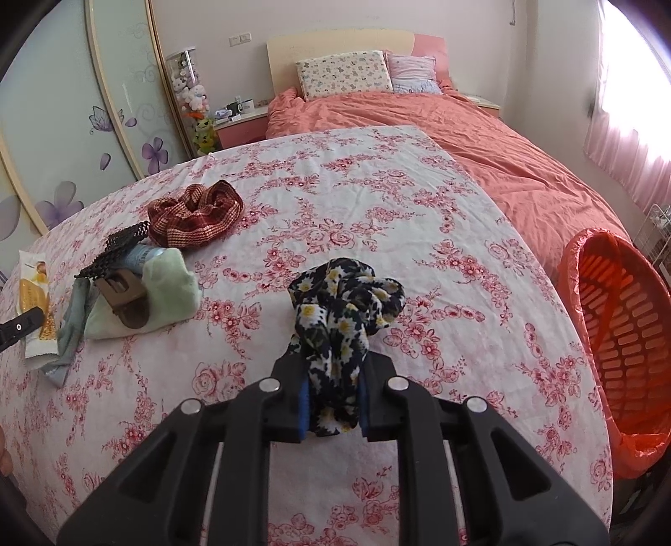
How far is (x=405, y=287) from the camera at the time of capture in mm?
154

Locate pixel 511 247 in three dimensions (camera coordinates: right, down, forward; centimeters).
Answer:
(14.0, -2.1, 16.7)

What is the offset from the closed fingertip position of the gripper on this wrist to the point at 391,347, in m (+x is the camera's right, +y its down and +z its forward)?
(0.029, 0.002, 0.001)

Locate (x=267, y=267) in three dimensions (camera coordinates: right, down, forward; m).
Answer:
(-0.045, -0.005, 0.174)

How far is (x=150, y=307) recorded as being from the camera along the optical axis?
0.145 m

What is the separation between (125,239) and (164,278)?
4.68 inches

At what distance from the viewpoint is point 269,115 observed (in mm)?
1438

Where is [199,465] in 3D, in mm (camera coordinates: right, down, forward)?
(-35, 49, 46)

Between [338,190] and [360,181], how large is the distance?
0.084ft

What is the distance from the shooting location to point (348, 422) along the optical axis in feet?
0.280

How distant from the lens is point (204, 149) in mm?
1791

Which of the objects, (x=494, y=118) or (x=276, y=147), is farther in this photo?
(x=494, y=118)

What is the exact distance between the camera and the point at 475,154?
83.7 centimetres

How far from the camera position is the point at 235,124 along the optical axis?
1537mm

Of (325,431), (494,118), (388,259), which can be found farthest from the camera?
(494,118)

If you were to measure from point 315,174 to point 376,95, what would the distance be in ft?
5.590

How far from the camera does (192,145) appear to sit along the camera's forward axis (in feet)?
6.071

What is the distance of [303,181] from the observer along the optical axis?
24.5 cm

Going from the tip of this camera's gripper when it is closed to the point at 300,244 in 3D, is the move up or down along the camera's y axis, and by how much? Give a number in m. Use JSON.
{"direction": "up", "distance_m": 0.058}

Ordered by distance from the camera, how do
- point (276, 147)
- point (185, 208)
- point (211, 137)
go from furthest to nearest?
point (211, 137), point (276, 147), point (185, 208)

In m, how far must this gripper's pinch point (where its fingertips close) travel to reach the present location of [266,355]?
0.038

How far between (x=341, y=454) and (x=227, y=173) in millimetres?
309

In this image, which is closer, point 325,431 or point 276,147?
point 325,431

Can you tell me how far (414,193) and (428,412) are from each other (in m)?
0.198

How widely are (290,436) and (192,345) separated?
0.357 feet

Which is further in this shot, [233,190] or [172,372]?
[233,190]

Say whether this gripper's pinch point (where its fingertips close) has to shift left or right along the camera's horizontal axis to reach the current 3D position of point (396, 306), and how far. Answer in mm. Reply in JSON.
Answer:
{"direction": "right", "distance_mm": 27}
